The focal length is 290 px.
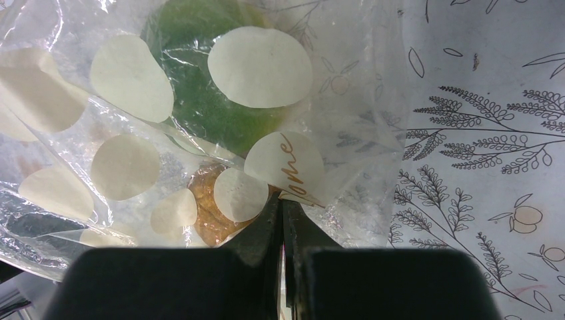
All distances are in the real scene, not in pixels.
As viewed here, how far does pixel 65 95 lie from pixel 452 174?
6.85 inches

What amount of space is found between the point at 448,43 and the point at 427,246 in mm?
97

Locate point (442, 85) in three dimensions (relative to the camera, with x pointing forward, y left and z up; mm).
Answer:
(120, -66, 33)

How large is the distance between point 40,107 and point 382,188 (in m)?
0.160

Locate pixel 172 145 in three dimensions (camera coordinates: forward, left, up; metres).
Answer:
(0.135, 0.053, 0.008)

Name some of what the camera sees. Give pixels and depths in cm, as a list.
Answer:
- bag [133,167]: 13.3 cm

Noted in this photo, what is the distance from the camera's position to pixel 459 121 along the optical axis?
122 millimetres

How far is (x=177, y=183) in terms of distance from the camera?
0.143 meters

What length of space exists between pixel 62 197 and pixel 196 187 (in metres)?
0.058

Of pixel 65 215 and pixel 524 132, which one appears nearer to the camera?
pixel 524 132

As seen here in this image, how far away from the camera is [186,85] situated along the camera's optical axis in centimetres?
12.2

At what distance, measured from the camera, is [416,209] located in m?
0.144

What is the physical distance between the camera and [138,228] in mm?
144

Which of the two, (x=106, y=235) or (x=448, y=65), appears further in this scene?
(x=106, y=235)

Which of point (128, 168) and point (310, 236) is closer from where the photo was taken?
point (310, 236)

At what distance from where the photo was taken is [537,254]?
0.410 ft

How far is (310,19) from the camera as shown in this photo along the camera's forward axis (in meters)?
0.135

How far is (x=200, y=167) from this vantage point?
0.140m
